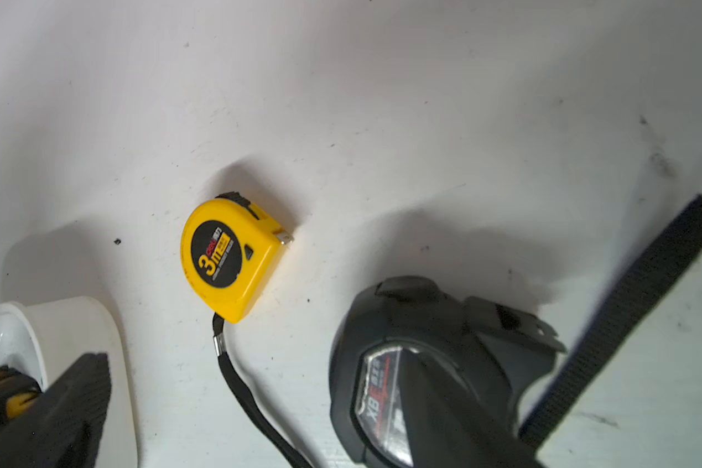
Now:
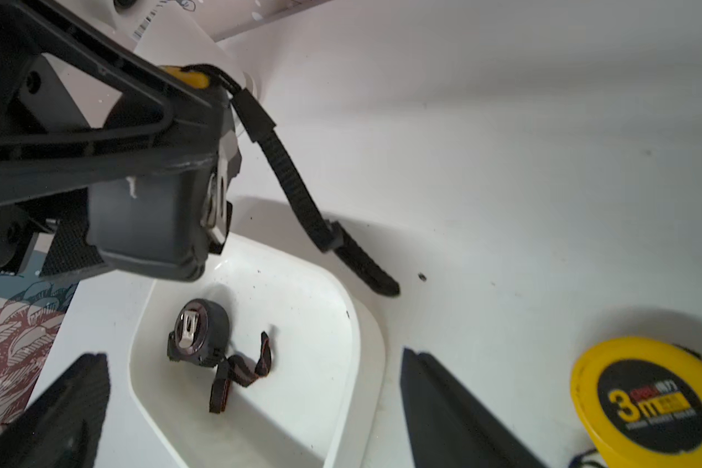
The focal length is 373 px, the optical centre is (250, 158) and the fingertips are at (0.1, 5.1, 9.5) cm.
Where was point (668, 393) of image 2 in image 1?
[219, 238]
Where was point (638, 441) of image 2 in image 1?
[219, 285]
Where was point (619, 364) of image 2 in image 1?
[196, 233]
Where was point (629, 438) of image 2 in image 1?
[215, 286]
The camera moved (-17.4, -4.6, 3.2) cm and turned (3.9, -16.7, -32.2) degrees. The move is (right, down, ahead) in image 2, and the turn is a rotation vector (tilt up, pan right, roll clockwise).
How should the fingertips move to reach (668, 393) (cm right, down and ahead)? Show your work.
Same point in image 1: (219, 238)
Lens distortion: small
Corrected for the turn = (219, 238) rotated by (-3.9, 16.7, 32.2) degrees = (277, 265)
Parallax in x = 277 - 668 = -391 px
Pixels from centre = 277 - 250 = 27 px
Depth = (focal length * move right - pixels from centre * move ahead) / parallax = (373 * (-17.4) - 27 * 3.2) / (-391) = (-6490.2 - 86.4) / (-391) = -6576.6 / (-391) = 16.8 cm
Right of the camera ~ 18.9 cm
Down from the camera ~ 9.9 cm
Offset = (right, down, depth) - fingertips = (18.9, 9.9, 16.8) - (0.1, 5.1, 9.5) = (18.8, 4.8, 7.3) cm
Between the fingers? no
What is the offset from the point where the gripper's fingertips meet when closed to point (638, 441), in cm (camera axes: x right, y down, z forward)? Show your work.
Same point in image 1: (219, 285)
Lens distortion: small
Corrected for the turn = (219, 285) rotated by (-3.9, 16.7, 32.2) degrees = (252, 305)
Parallax in x = 252 - 638 = -386 px
Pixels from centre = 252 - 250 = 2 px
Depth = (focal length * move right - pixels from centre * move ahead) / parallax = (373 * (-17.4) - 2 * 3.2) / (-386) = (-6490.2 - 6.4) / (-386) = -6496.6 / (-386) = 16.8 cm
Right of the camera ~ 17.5 cm
Down from the camera ~ 11.9 cm
Offset = (right, down, depth) - fingertips = (17.5, 11.9, 16.8) - (0.1, 5.1, 9.5) = (17.4, 6.8, 7.3) cm
Between the fingers? no
